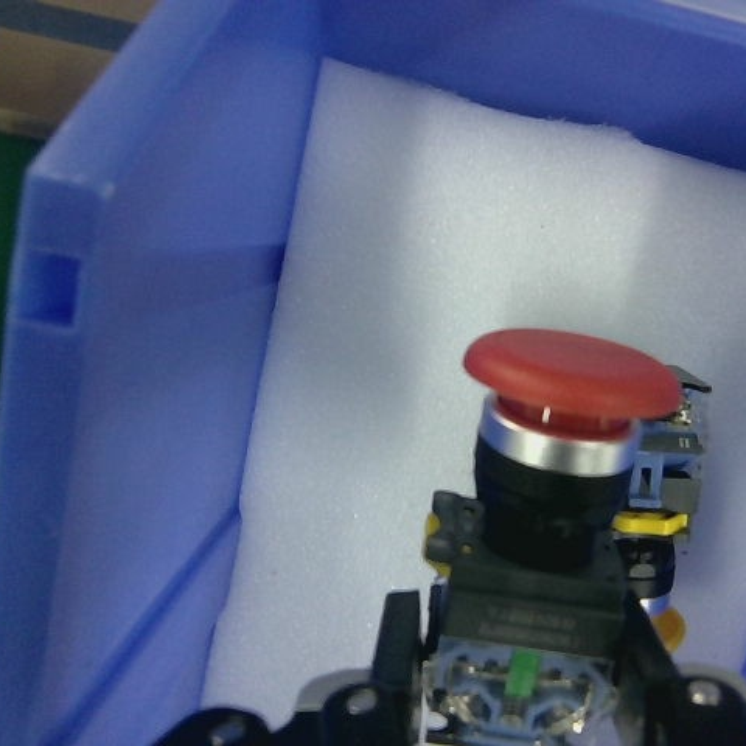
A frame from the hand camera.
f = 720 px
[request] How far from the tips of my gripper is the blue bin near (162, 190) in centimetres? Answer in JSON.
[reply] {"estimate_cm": 11.4}
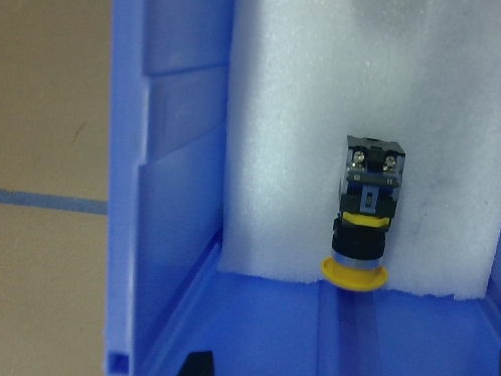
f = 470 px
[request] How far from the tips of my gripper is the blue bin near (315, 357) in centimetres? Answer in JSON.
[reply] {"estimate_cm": 7.2}
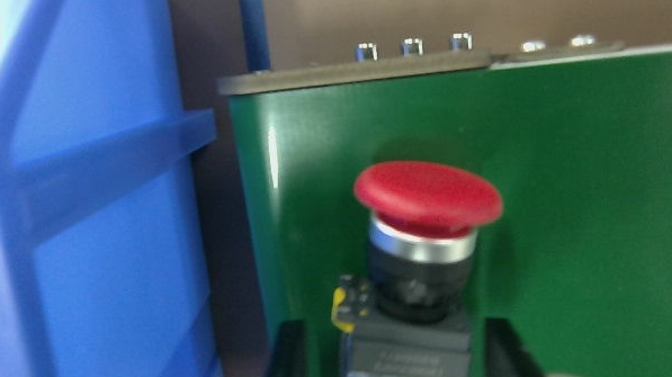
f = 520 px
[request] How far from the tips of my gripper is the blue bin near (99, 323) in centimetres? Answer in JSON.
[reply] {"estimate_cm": 8.3}
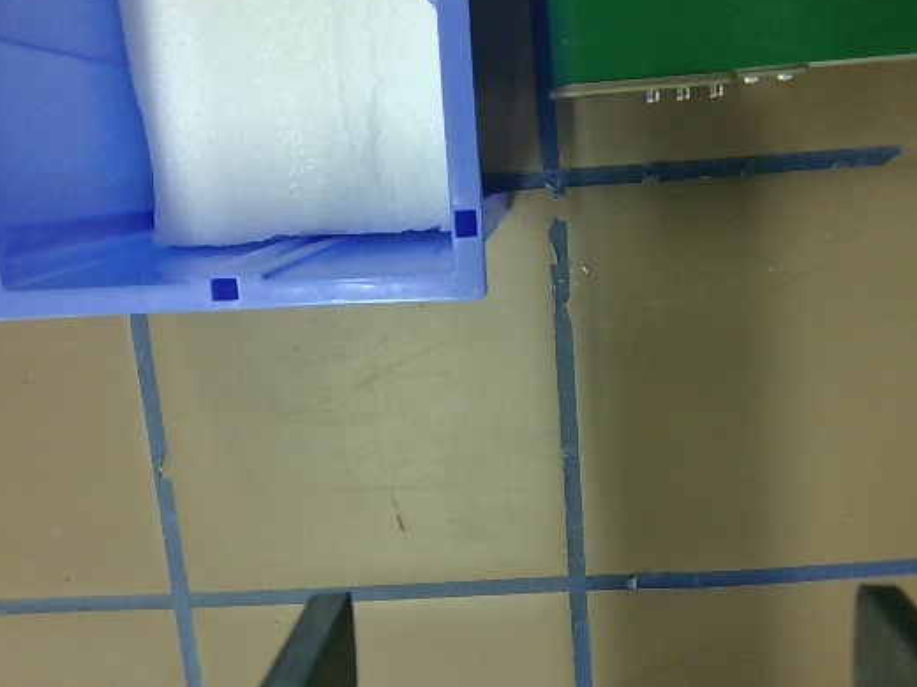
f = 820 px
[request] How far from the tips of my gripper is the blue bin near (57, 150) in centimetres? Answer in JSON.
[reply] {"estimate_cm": 32.0}
